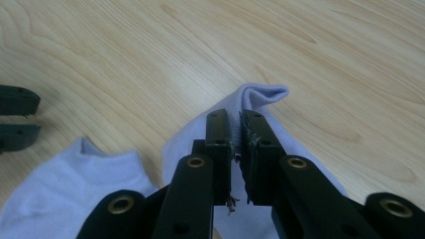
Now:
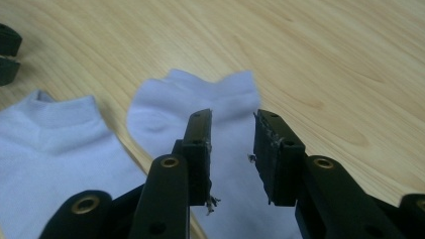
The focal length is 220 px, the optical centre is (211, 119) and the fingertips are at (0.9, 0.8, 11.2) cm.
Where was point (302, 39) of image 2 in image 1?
[329, 63]
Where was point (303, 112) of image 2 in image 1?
[340, 148]
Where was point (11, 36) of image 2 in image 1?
[29, 98]
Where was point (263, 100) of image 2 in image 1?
[295, 137]
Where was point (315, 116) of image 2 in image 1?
[354, 151]
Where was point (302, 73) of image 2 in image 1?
[333, 102]
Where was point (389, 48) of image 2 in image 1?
out of view
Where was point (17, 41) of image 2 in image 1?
[36, 102]
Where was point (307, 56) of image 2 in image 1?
[337, 82]
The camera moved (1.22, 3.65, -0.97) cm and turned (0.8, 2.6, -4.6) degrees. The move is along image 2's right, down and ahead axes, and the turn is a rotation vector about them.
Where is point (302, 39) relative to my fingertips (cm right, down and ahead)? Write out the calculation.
Same point in image 1: (329, 63)
Lens distortion: small
Corrected for the turn = (329, 63) rotated by (-0.8, -2.6, 4.6) degrees = (320, 76)
Parallax in y = 76 - 39 = 37 px
Pixels from centre = 76 - 119 = -43 px
Depth = (focal length * move down - pixels from centre * move ahead) / parallax = (220 * 3.65 - (-43) * (-0.97)) / 37 = (803 - 41.71) / 37 = 761.29 / 37 = 20.6 cm
Right of the camera = (x - centre x) * depth / focal length = (302 - 211) * 20.6 / 220 = 8.5 cm
Down from the camera = (y - centre y) * depth / focal length = (39 - 119) * 20.6 / 220 = -7.5 cm
From the fingertips = (right, down, depth) - fingertips = (8.5, -7.5, 20.6) - (0.9, 0.8, 11.2) = (7.6, -8.3, 9.4) cm
Between the fingers? no
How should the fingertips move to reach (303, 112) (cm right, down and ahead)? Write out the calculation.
Same point in image 1: (340, 148)
Lens distortion: small
Corrected for the turn = (340, 148) rotated by (-0.8, -2.6, 4.6) degrees = (324, 160)
Parallax in y = 160 - 112 = 48 px
Pixels from centre = 160 - 119 = 41 px
Depth = (focal length * move down - pixels from centre * move ahead) / parallax = (220 * 3.65 - 41 * (-0.97)) / 48 = (803 - (-39.77)) / 48 = 842.77 / 48 = 17.6 cm
Right of the camera = (x - centre x) * depth / focal length = (303 - 211) * 17.6 / 220 = 7.4 cm
Down from the camera = (y - centre y) * depth / focal length = (112 - 119) * 17.6 / 220 = -0.6 cm
From the fingertips = (right, down, depth) - fingertips = (7.4, -0.6, 17.6) - (0.9, 0.8, 11.2) = (6.5, -1.4, 6.4) cm
Between the fingers? no
